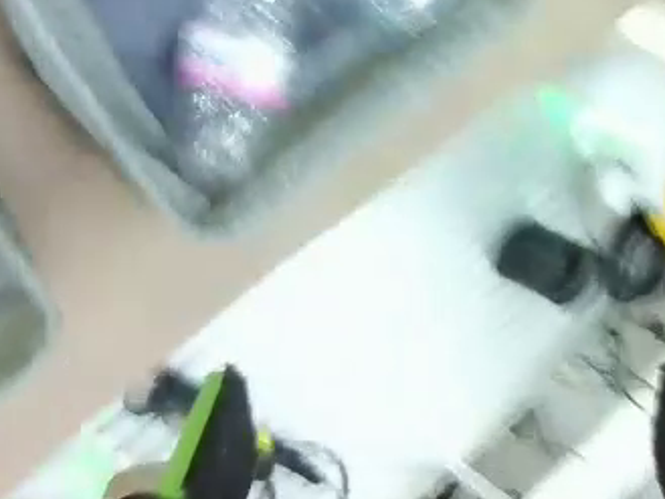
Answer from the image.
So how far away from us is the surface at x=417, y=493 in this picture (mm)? roughly 911 mm
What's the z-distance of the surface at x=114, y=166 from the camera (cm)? roughly 43.7 cm
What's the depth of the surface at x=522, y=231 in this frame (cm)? roughly 83.2 cm
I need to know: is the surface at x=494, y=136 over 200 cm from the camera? no
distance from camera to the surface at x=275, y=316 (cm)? roughly 71.8 cm
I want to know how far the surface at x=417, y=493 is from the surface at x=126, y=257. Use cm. roughly 59.4 cm
